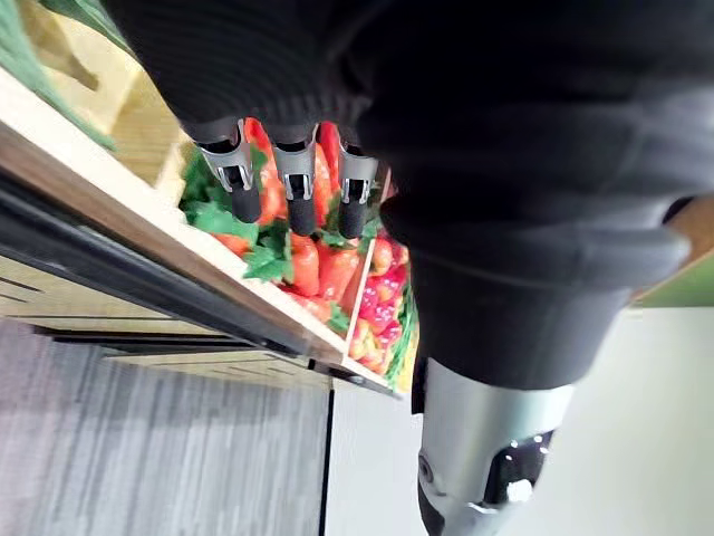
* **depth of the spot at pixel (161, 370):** 95.3 centimetres
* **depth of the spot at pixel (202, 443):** 110.5 centimetres
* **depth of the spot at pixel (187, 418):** 104.5 centimetres
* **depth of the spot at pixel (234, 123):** 10.4 centimetres
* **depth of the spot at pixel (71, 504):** 72.8 centimetres
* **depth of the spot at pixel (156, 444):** 93.7 centimetres
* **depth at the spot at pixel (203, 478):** 111.1 centimetres
